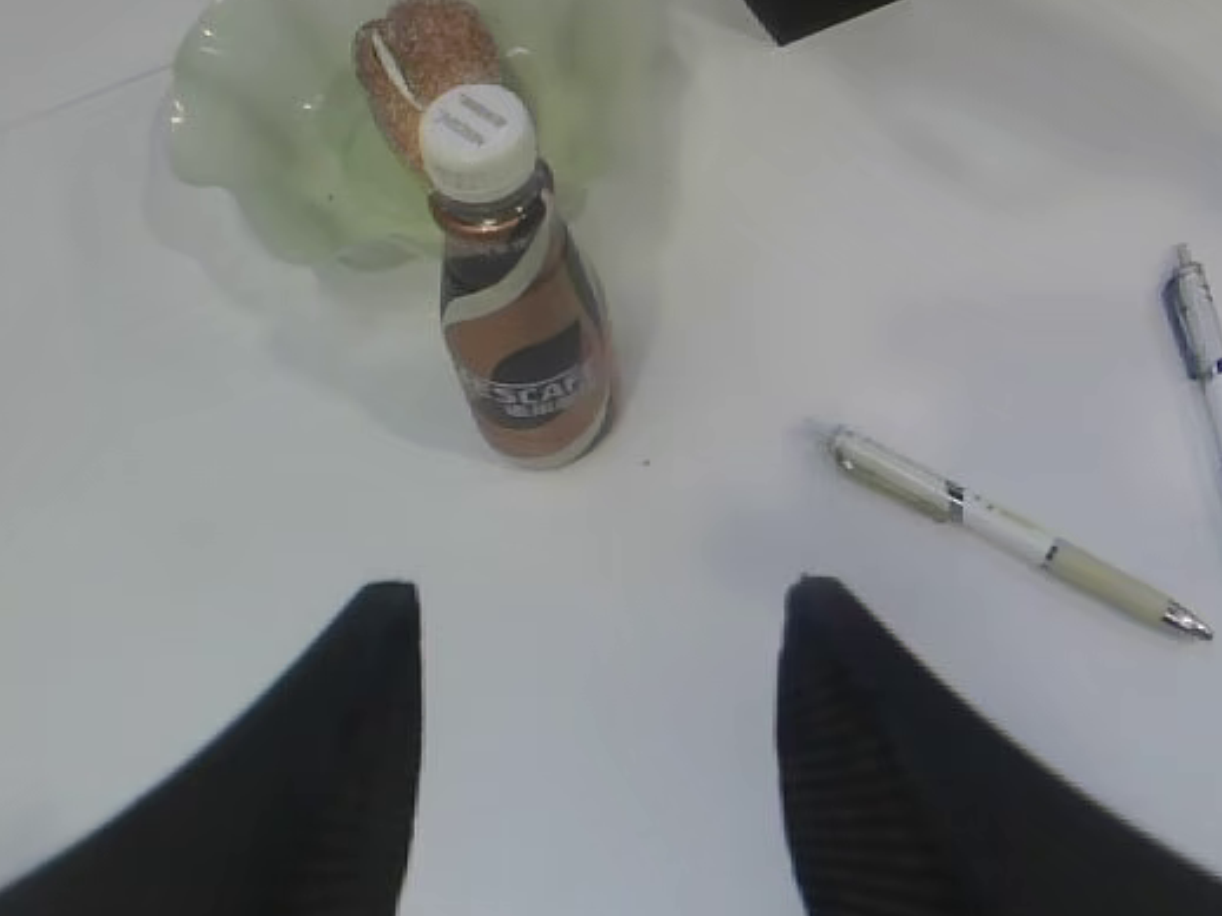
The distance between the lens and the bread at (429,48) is 48.0 centimeters.
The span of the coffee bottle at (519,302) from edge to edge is 4.5 centimeters.
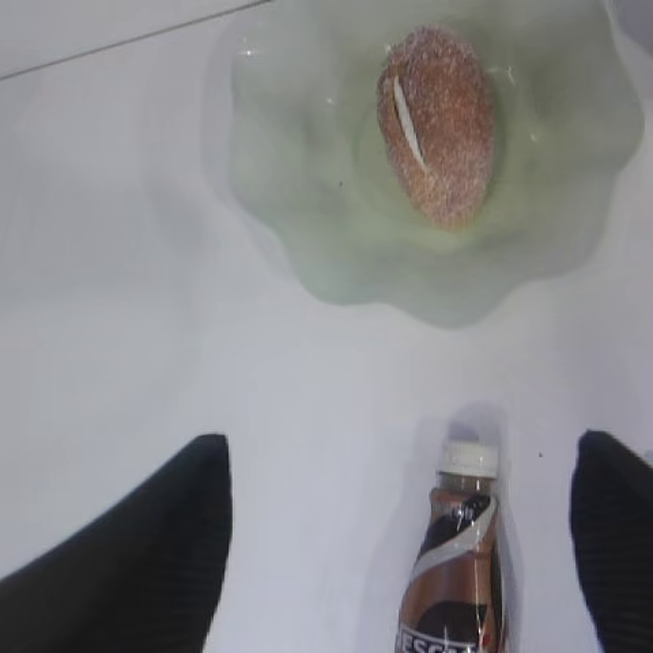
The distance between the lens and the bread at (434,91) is 33.9 centimeters.
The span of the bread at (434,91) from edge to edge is 5.8 centimeters.
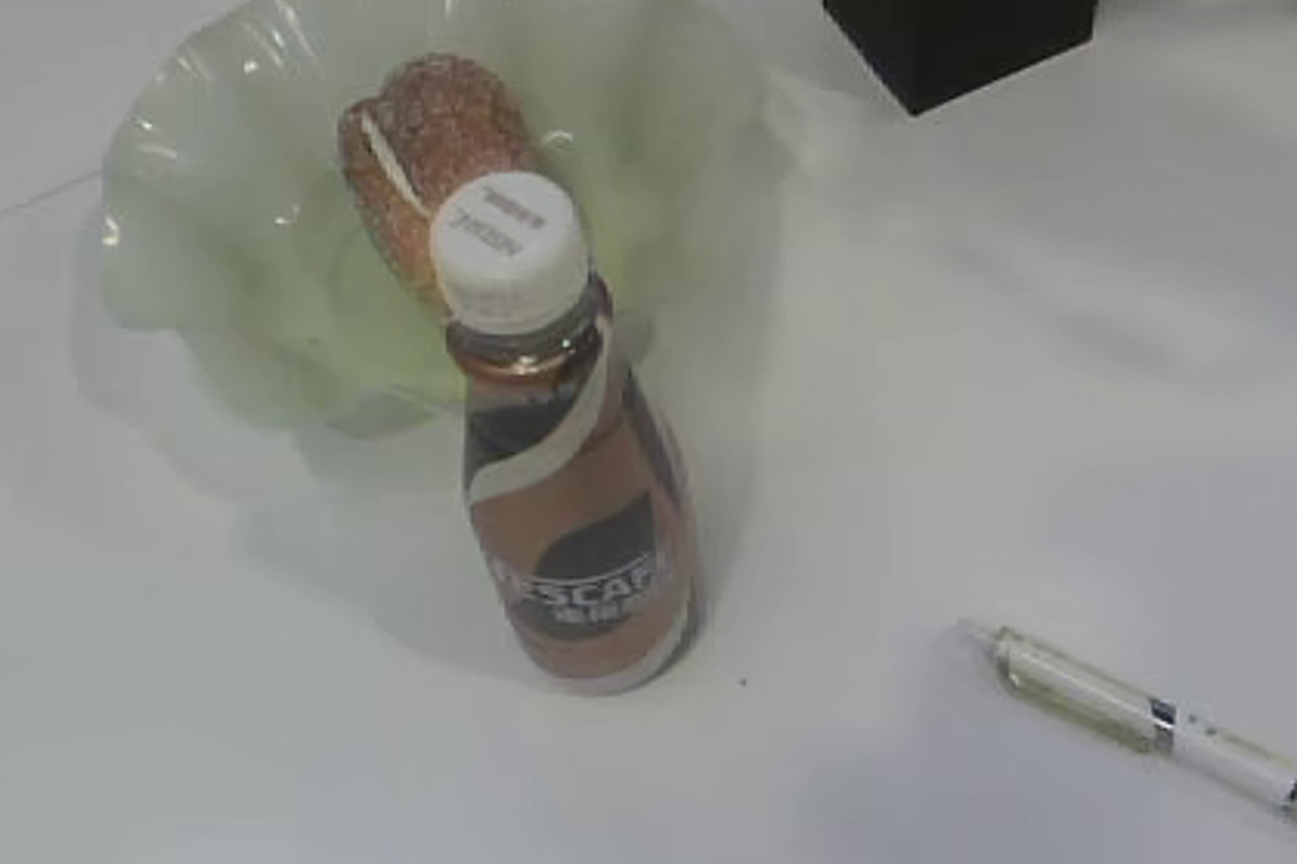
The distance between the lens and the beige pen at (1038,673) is 41.4 centimeters.
